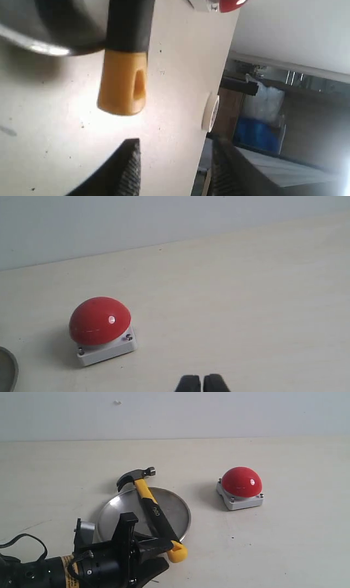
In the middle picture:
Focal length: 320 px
Give me the range from the camera to the button at (x=99, y=320). I need it in centimetres.
Answer:
about 44.5 cm
how wide the button at (x=99, y=320) is? I need it in centimetres.
Answer:
about 8.7 cm
